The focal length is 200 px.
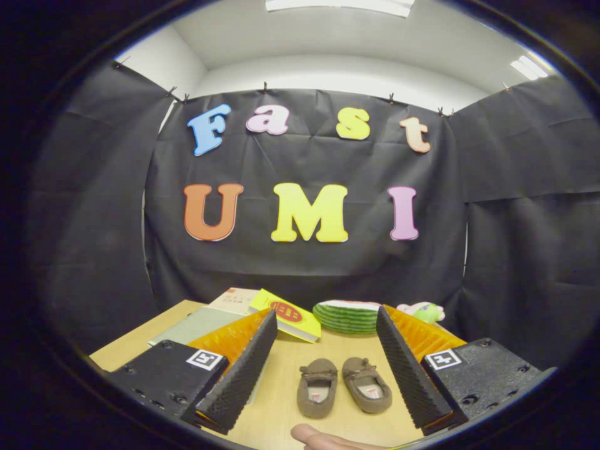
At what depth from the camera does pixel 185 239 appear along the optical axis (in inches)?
35.74

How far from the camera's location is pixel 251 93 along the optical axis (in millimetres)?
943

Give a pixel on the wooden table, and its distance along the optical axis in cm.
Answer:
(286, 365), 44.4 cm

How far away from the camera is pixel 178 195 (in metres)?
0.927

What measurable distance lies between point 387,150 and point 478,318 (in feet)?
3.956

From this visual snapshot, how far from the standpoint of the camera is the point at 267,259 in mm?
903

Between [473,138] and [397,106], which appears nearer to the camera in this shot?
[473,138]

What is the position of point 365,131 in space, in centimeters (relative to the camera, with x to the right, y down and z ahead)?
(33.3, -58.0, 92.9)

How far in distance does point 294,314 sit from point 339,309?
16.8cm

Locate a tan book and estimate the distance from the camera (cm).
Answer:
[233, 300], 71.0 cm

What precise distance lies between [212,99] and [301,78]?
593mm

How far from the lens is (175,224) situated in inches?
35.95

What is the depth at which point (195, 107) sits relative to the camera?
0.941 meters

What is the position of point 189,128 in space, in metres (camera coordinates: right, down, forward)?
(-0.703, -0.665, 0.945)

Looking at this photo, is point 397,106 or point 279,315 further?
point 397,106

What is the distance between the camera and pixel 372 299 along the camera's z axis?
2.874ft

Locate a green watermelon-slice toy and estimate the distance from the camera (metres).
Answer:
[349,317], 0.602 metres

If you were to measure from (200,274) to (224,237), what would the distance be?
0.840 feet

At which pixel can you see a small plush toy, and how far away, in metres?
(424, 311), 0.540 metres

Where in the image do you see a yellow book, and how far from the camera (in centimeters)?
[289, 315], 65.5 centimeters

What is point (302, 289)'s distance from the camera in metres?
0.887
